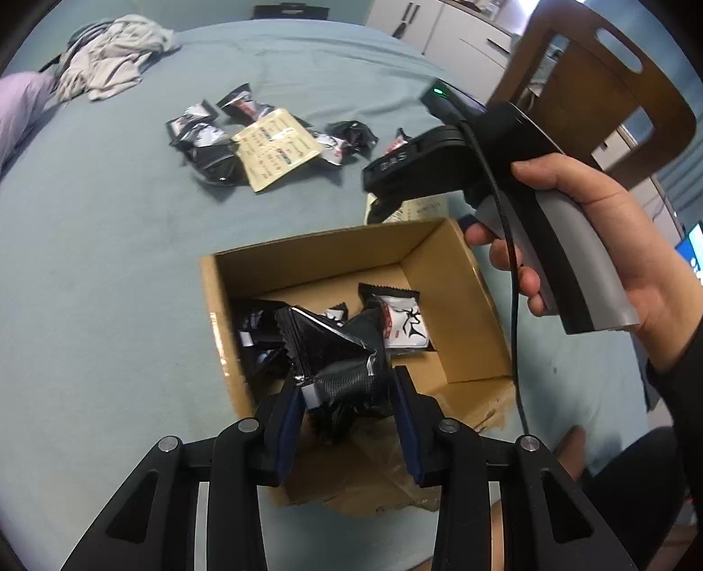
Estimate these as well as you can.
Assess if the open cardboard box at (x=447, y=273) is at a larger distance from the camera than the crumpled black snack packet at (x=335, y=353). yes
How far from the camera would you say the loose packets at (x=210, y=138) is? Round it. around 22 cm
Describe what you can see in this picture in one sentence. My black gripper is at a black packet over an open cardboard box on a bed with a blue-green sheet, with more packets lying beyond the box and a person's hand holding a grey and black device on the right.
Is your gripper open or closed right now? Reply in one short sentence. My gripper is partly closed, with its jaws around a black packet.
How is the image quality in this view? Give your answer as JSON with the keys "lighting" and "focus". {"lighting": "adequate indoor light, brighter at the top right", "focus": "slightly soft but objects are recognisable"}
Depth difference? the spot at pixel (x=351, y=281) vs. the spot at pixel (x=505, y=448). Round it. around 17 cm
